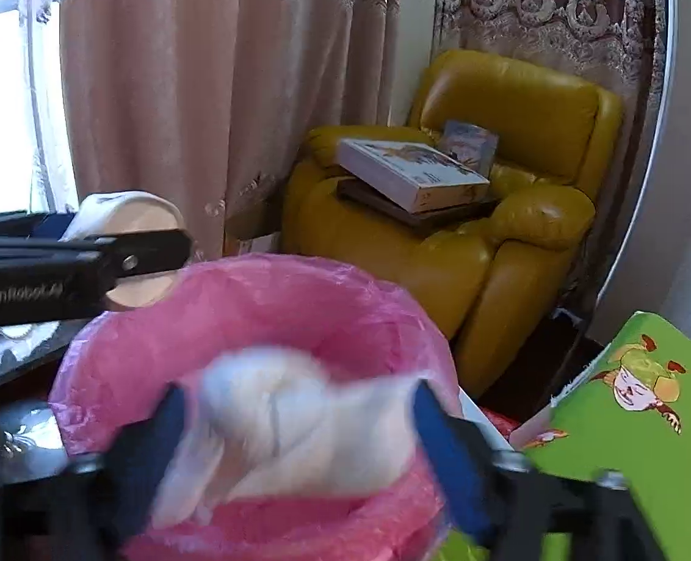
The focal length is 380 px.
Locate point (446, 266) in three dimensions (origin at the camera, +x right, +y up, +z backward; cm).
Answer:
(23.8, 3.4, -86.8)

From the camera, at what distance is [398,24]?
121.4 centimetres

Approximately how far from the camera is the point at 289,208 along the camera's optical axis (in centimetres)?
120.5

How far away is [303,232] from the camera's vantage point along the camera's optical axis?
1137 millimetres

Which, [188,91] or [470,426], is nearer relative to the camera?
[470,426]

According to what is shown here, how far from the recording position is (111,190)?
32.43 inches

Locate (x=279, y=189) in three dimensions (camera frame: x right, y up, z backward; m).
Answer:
(-0.241, 0.342, -1.372)

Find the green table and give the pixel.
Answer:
(667,470)

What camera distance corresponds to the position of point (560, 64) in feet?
4.007

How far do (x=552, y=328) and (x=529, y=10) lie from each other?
144.6 cm

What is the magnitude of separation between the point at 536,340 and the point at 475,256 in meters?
0.861

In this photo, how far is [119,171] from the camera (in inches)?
32.55

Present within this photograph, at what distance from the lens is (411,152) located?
108.8 cm

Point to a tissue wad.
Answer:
(289,428)

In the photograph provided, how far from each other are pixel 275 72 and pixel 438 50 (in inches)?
35.13

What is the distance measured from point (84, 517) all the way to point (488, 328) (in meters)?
0.890

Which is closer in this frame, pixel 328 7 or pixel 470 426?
pixel 470 426

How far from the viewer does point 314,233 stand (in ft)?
3.593

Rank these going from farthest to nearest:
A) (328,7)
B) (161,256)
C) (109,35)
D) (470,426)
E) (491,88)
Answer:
(491,88)
(328,7)
(109,35)
(161,256)
(470,426)
